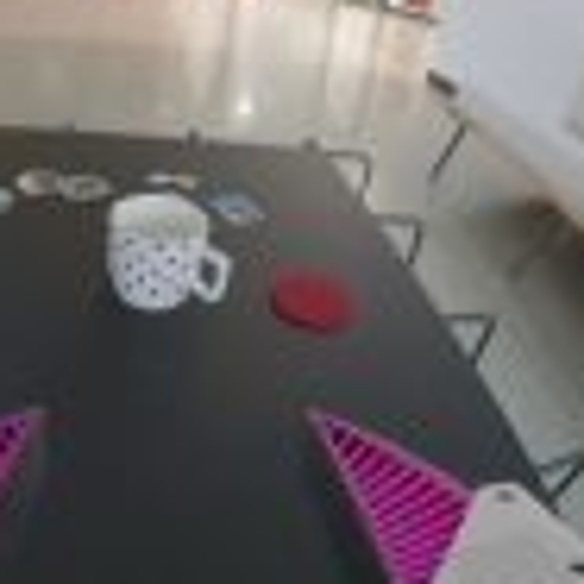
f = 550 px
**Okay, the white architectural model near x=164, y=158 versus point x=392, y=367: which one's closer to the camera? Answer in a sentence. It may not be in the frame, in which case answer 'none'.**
none

**Let me know whether point x=34, y=536 is farther from the camera than 500 millimetres.**
no

**Of the two, point x=53, y=84 and the dark table near x=103, y=455, which one is farther back? Answer in a sentence. It may not be in the frame, in which case answer 'none'.**
Point x=53, y=84 lies farther out.

**At which pixel can you see a white mug, and how far away, in millimetres? It may not be in the frame, in which case answer 'none'.**
x=160, y=260, 478 millimetres

**Could you tell me how far apart point x=555, y=411 and point x=562, y=455 really are? Tell me briefly.**
Approximately 134 millimetres.

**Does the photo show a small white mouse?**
no

